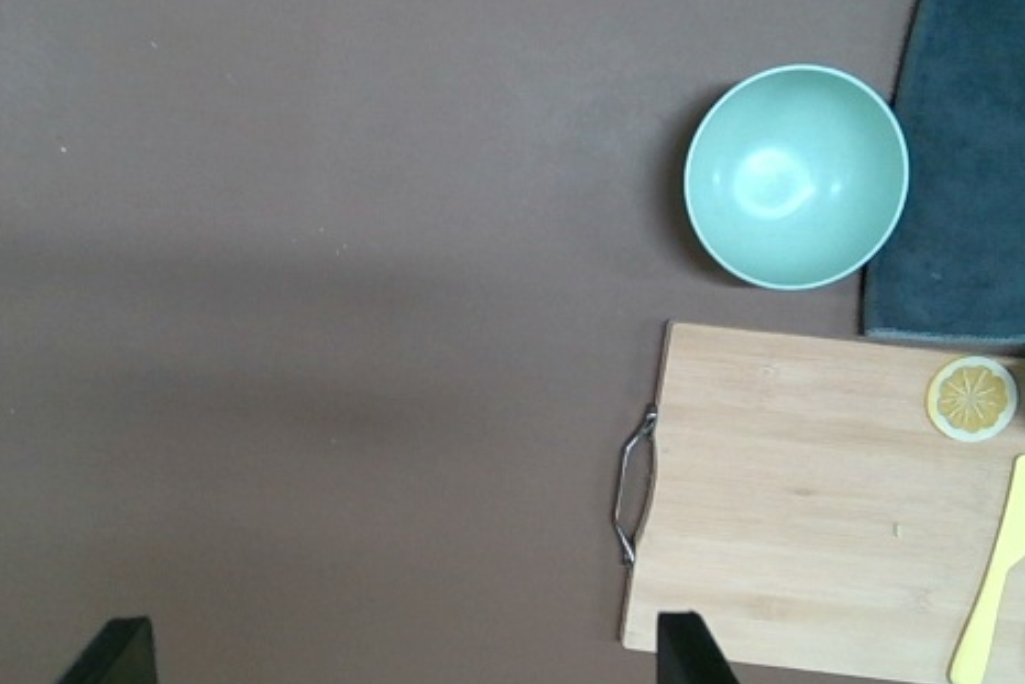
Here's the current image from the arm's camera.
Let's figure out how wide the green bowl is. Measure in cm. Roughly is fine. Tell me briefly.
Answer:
Roughly 13 cm.
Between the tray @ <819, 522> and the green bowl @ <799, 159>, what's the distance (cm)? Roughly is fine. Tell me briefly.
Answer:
Somewhere around 25 cm.
